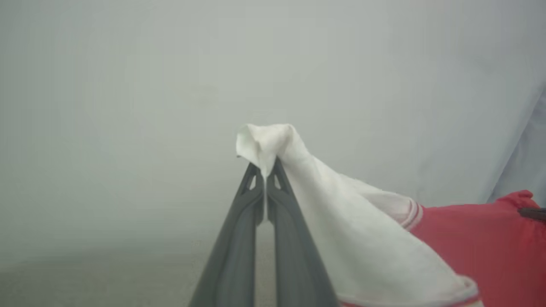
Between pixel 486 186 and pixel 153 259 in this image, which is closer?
pixel 153 259

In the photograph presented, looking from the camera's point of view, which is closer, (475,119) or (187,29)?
(187,29)

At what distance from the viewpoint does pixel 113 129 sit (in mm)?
406

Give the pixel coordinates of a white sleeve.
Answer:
[332, 200]

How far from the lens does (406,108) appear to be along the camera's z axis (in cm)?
56.9

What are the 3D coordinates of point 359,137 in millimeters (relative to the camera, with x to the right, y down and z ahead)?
(239, -26, 556)

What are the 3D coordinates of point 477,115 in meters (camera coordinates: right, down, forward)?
(0.687, -0.103, 0.655)

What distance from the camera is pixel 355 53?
481 millimetres

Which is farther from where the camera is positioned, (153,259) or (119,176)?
(119,176)

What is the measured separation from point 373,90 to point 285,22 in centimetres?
27.6

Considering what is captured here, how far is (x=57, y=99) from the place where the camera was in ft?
1.202

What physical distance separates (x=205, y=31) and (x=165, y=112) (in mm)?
178

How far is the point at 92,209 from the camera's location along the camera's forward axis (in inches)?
17.35

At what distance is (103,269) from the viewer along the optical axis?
0.307 meters

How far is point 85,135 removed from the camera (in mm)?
396

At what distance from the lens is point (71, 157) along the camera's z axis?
40.1 cm

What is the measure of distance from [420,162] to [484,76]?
0.336 meters

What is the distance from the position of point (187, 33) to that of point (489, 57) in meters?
0.828
